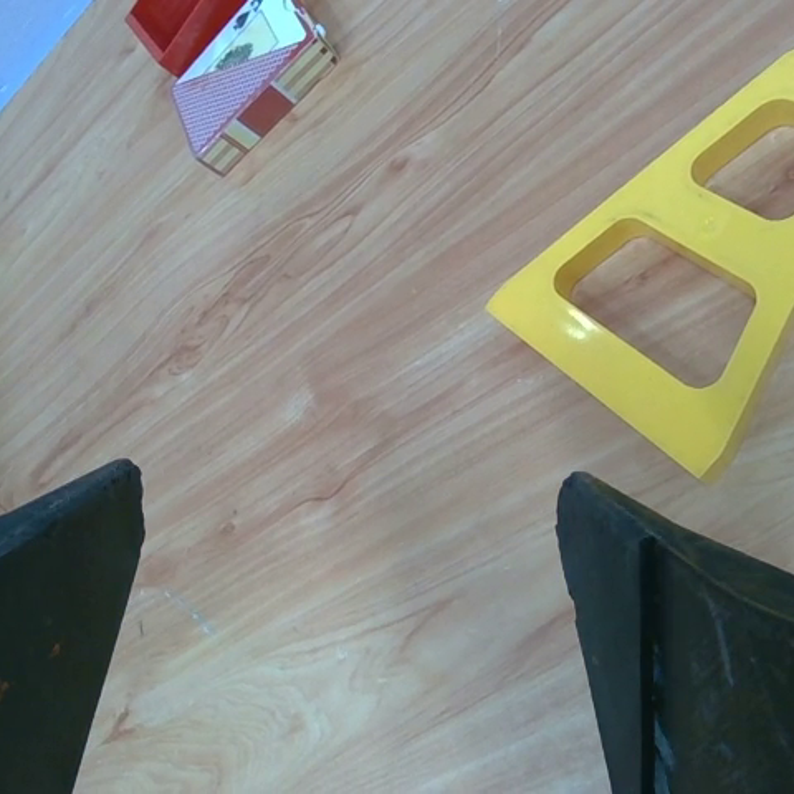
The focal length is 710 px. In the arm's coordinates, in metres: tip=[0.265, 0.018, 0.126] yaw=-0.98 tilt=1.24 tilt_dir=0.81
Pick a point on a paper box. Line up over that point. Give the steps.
Paper box: at (263, 62)
Where the gripper would land: (552, 528)
Offset right in the picture ~ -0.125 m
Offset up in the picture ~ 0.241 m
Picture right, in the arm's axes = (cos(yaw), sin(yaw)) = (cos(-0.98), sin(-0.98)) = (0.557, -0.830)
Picture up, in the arm's axes = (-sin(yaw), cos(yaw)) = (0.830, 0.557)
Move = offset right * picture right + offset up * picture up = -0.125 * (0.557, -0.830) + 0.241 * (0.830, 0.557) = (0.130, 0.238) m
Target = tip + move = (0.265, 0.018) + (0.130, 0.238) = (0.395, 0.256) m
Length of the move = sqrt(0.130**2 + 0.238**2) = 0.271 m
Lined up before the move (within 0.02 m)? 0.271 >= 0.02, so no
